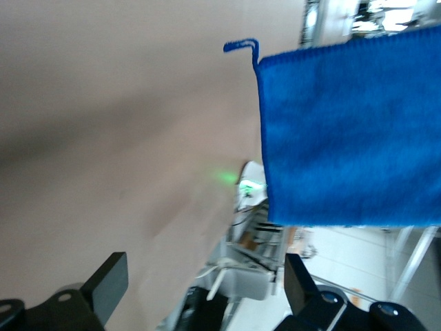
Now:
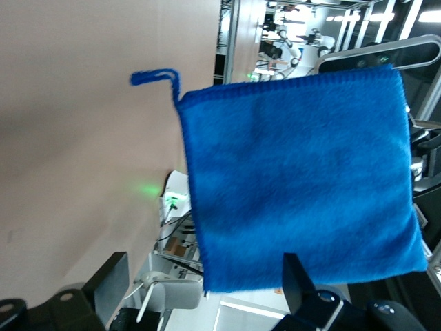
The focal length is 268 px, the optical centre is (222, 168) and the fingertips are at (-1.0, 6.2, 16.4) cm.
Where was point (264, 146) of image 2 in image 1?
[324, 100]
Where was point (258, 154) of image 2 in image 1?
[318, 107]
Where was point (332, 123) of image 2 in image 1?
[385, 77]
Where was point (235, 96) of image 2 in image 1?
[301, 59]
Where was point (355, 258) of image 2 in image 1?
[408, 203]
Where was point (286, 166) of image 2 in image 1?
[343, 117]
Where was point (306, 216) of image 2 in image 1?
[360, 161]
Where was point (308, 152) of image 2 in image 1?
[363, 104]
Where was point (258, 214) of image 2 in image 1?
[317, 157]
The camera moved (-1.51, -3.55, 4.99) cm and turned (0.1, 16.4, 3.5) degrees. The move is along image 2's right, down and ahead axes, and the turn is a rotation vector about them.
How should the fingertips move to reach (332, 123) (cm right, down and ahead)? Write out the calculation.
Same point in image 1: (385, 77)
Lens distortion: small
Without the rotation = (385, 77) rotated by (-0.1, -16.4, -3.5) degrees = (288, 81)
Parallax in x = 288 - 332 = -44 px
Pixels from centre = 288 - 222 = 66 px
Depth = (focal length · move right - pixels from centre · move ahead) / parallax = (268 · (-1.51) - 66 · 4.99) / (-44) = (-404.68 - 329.34) / (-44) = -734.02 / (-44) = 16.7 cm
Right of the camera = (x - centre x) · depth / focal length = (332 - 222) · 16.7 / 268 = 6.9 cm
Down from the camera = (y - centre y) · depth / focal length = (123 - 168) · 16.7 / 268 = -2.8 cm
From the fingertips = (right, down, depth) - fingertips = (6.9, -2.8, 16.7) - (-1.0, 6.2, 16.4) = (7.9, -9.0, 0.3) cm
Would closing now pinch that exact spot? no
